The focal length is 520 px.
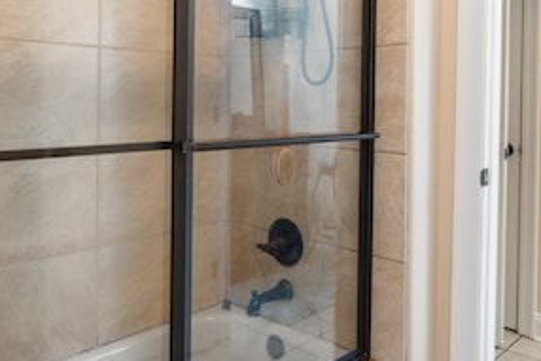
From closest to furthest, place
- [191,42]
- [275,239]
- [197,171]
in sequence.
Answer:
[191,42], [197,171], [275,239]

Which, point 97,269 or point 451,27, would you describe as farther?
point 97,269

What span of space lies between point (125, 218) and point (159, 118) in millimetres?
387

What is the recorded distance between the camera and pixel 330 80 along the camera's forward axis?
1.67 meters

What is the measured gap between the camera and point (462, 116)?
1604 millimetres

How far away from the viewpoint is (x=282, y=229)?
1.88 m

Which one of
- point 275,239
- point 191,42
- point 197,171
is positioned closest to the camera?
point 191,42

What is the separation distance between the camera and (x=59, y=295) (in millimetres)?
1856

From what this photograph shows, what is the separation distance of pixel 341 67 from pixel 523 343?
1.81m

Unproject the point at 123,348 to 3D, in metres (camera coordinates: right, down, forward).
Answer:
(-0.50, 0.56, 1.92)

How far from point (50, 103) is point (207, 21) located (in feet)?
2.21

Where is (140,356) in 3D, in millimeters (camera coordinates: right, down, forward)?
(-432, 577, 1884)

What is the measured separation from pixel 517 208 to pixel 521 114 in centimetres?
47

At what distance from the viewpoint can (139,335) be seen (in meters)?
1.95

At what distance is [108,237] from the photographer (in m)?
1.92

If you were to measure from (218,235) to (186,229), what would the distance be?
1.58ft

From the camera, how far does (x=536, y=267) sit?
2567 mm

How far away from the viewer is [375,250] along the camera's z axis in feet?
5.60

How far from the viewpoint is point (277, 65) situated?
5.45 ft

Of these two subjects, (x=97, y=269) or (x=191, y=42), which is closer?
(x=191, y=42)

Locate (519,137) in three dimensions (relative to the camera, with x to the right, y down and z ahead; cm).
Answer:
(124, -22, 251)

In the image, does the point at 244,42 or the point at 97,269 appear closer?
the point at 244,42

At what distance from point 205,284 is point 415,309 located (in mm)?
664
